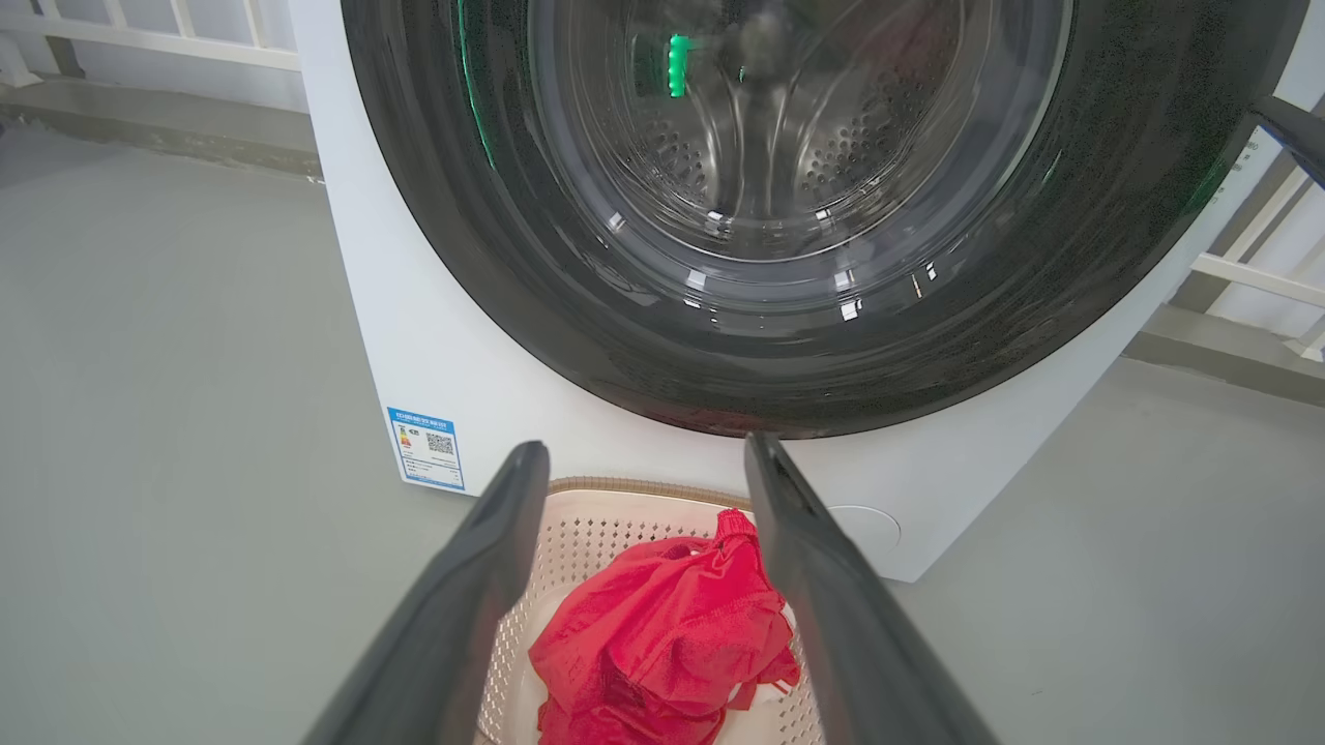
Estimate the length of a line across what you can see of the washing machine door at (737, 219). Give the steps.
Physical size ≈ 43.5 cm
Edge pixels: (414, 219), (1197, 219)
Apparent size = 1197 - 414 = 783 px
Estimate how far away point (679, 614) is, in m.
0.317
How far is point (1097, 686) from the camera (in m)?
0.478
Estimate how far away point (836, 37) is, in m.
0.268
